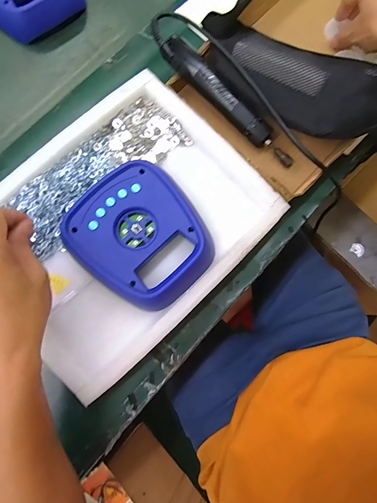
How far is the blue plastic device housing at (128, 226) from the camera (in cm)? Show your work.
Edge pixels: (91, 187), (190, 287)
True span across the line of sight ~ 18.1 cm
Span in the image = sqrt((190 - 91)**2 + (287 - 187)**2) = 141 px
Focal length ~ 300 px
Distance from the camera = focal length * true span / span in the image = 300 * 18.1 / 141 = 38.5 cm
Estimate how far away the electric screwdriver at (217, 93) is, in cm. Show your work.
Edge pixels: (165, 40), (290, 165)
True span across the line of sight ~ 25.6 cm
Span in the image = sqrt((290 - 165)**2 + (165 - 40)**2) = 177 px
Distance from the camera = focal length * true span / span in the image = 300 * 25.6 / 177 = 43.4 cm
